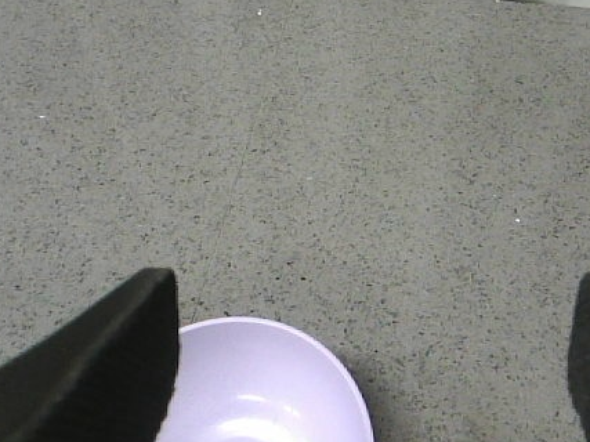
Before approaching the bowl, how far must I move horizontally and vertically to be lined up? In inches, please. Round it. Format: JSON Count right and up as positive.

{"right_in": -2, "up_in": -7}

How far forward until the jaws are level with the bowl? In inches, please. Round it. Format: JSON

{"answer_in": 7}

